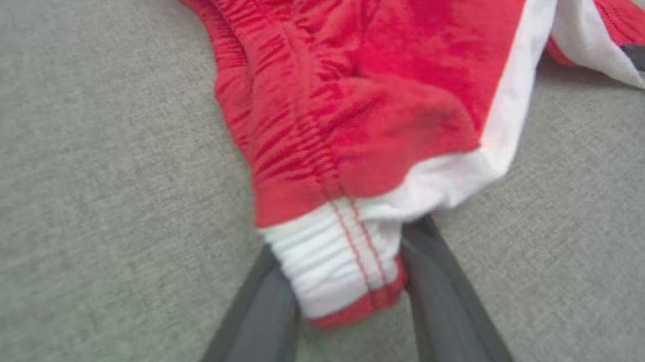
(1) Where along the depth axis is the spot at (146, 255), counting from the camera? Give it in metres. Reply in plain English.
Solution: The distance from the camera to the spot at (146, 255) is 0.108 m.
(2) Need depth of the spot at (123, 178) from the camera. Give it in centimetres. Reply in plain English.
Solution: Seen from the camera, the spot at (123, 178) lies at a depth of 12.1 cm.
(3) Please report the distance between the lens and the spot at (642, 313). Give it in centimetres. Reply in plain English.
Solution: The spot at (642, 313) lies at roughly 10.5 cm from the camera.
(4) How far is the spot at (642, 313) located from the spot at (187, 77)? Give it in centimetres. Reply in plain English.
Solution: distance from the spot at (642, 313) to the spot at (187, 77) is roughly 18.5 cm
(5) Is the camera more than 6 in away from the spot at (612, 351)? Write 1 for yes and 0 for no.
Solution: 0
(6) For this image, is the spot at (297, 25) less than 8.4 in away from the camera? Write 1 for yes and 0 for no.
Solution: 1
